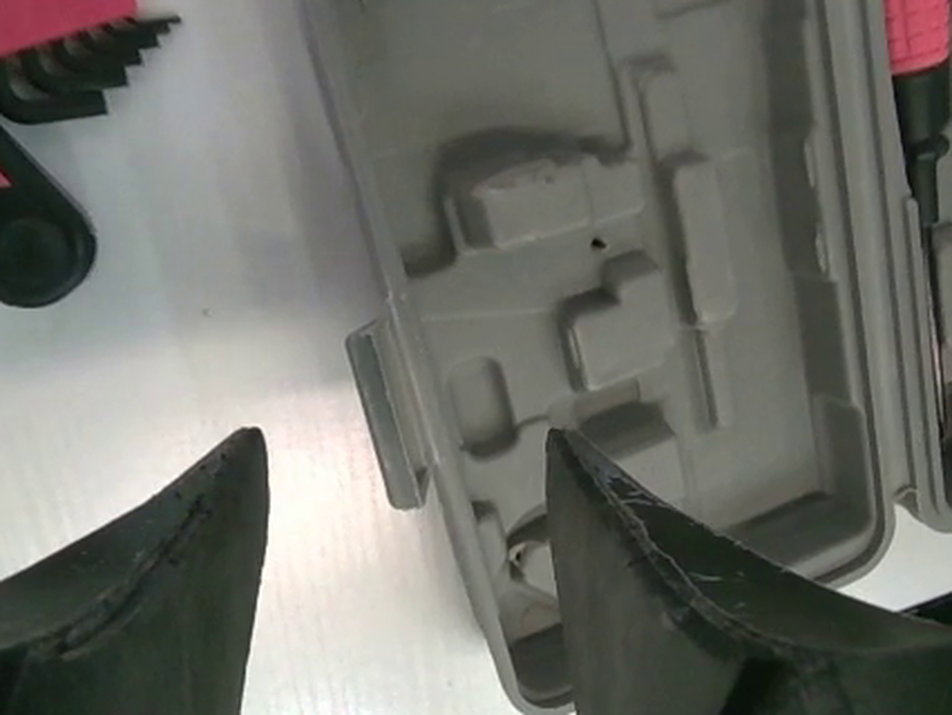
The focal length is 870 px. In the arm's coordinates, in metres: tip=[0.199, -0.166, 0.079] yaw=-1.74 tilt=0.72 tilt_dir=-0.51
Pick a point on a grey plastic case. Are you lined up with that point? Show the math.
Grey plastic case: pixel (602, 52)
Where the gripper would land, going straight down: (365, 409)
Offset right in the picture ≈ 0.065 m
Offset up in the picture ≈ 0.074 m
Picture right, in the arm's axes = (cos(yaw), sin(yaw)) = (cos(-1.74), sin(-1.74)) = (-0.168, -0.986)
Picture up, in the arm's axes = (-sin(yaw), cos(yaw)) = (0.986, -0.168)
Move = offset right × picture right + offset up × picture up = 0.065 × (-0.168, -0.986) + 0.074 × (0.986, -0.168) = (0.062, -0.077) m
Target = tip + move = (0.199, -0.166) + (0.062, -0.077) = (0.261, -0.243) m
Distance to move = √(0.062² + (-0.077)²) = 0.099 m
Lined up (within 0.02 m)? 0.099 ≥ 0.02, so no
